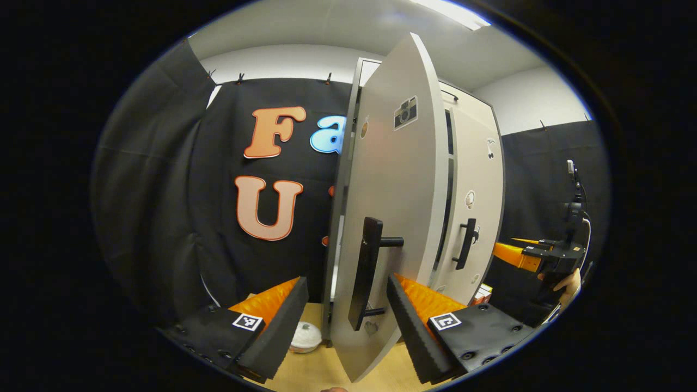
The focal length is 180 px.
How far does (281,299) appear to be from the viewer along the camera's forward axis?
97 mm

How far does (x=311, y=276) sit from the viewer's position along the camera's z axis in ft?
2.506

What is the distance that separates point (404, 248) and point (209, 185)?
2.604 feet

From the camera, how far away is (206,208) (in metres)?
0.580

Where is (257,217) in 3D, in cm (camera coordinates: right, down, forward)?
(-38.7, 9.5, 67.1)

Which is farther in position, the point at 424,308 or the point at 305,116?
the point at 305,116

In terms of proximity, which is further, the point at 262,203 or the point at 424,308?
the point at 262,203

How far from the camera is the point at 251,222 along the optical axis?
0.666 m

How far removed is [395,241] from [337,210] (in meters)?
0.210

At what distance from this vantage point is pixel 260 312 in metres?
0.074

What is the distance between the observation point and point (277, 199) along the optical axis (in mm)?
682

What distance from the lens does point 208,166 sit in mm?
571

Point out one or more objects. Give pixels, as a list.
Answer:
- handle (364, 272)

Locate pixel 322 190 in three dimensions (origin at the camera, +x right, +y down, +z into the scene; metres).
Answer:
(-0.104, -0.033, 0.718)

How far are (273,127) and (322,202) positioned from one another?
0.443 meters

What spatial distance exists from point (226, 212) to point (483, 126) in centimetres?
108.7

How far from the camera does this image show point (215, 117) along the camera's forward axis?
22.22 inches
